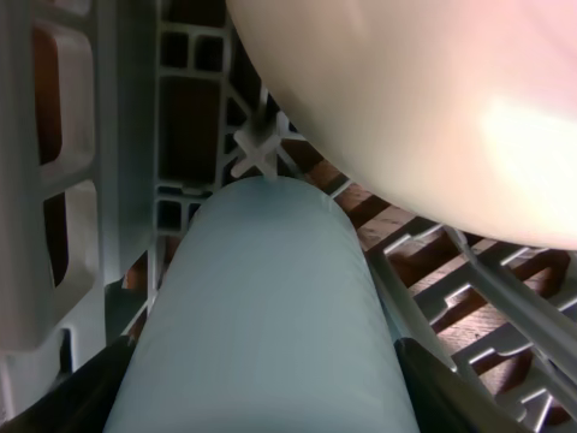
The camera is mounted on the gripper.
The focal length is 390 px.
<question>How much distance separates the camera from the spot at column 284, row 221? (Unit: meters) Leave out the unit.</question>
<answer>0.110</answer>
<question>Could you estimate how far the spot at column 178, row 238 is from the camera? (Unit: meters) Leave out the unit.</question>
<answer>0.174</answer>
<question>In the actual world, the spot at column 89, row 398 is how far from the spot at column 499, row 153? (Unit: meters) Leave out the unit.</question>
<answer>0.088</answer>
<question>Looking at this photo, what's the depth of the spot at column 89, row 398? (Unit: meters) Leave out the unit.</question>
<answer>0.064</answer>
